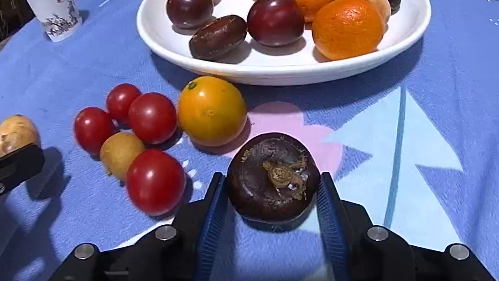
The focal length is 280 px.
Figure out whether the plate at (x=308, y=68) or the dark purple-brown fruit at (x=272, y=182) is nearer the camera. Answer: the dark purple-brown fruit
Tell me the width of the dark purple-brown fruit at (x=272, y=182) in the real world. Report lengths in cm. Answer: 3.7 cm
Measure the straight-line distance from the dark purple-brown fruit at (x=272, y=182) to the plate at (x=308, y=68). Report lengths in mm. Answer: 62 mm
